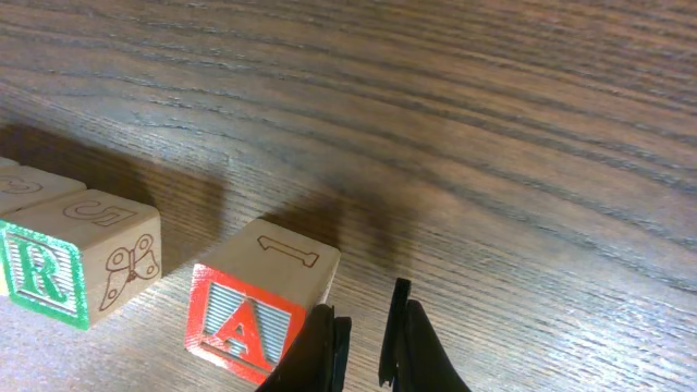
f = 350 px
- Give the depth of the surface at (245, 87) relative to the camera. I need it in inches. No need to be exact.
- 4 inches
- which is deeper the surface at (37, 330) or the surface at (538, 182)
- The surface at (37, 330)
- Depth difference? the surface at (56, 92) vs. the surface at (525, 257). I need it in inches. No need to be exact.
- 1 inch
- Give the depth of the surface at (22, 314) relative to the camera. I need it in inches. No need to be exact.
- 6 inches
- Camera-to-surface at (624, 368) range (inches)? No need to be exact.
- 4 inches
- What distance is there between the surface at (56, 92) and the surface at (624, 368) (inches)? No need to be exact.
- 8 inches
